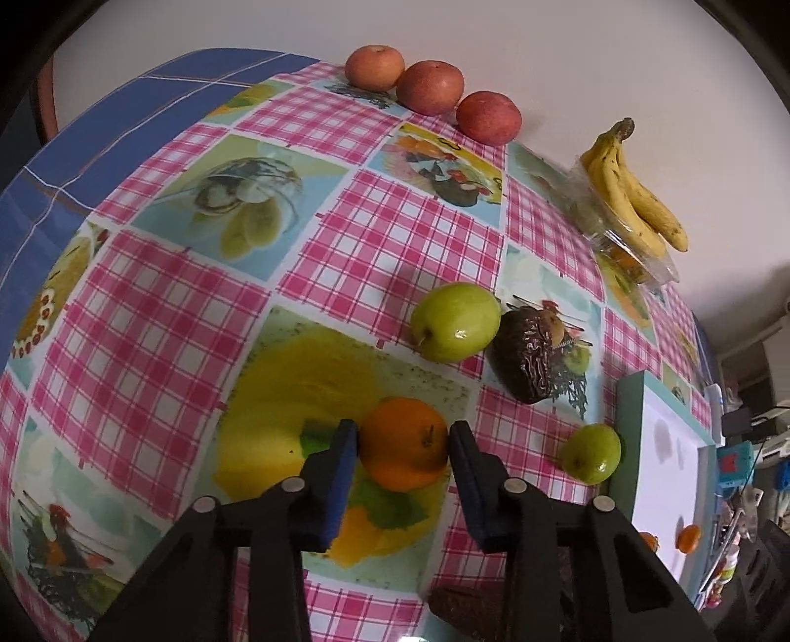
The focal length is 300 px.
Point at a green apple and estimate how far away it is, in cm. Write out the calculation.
Position in the image: (456, 319)
Edges: (439, 287), (472, 354)
Apparent span = sqrt((472 - 439)^2 + (354 - 287)^2) = 75 px
True span ≈ 3.6 cm
Distance = focal length * true span / apparent span = 300 * 3.6 / 75 = 14.4 cm
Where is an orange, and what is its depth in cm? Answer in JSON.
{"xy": [404, 435], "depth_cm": 10.8}
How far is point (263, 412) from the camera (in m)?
0.124
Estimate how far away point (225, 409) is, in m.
0.118
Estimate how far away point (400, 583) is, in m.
0.113
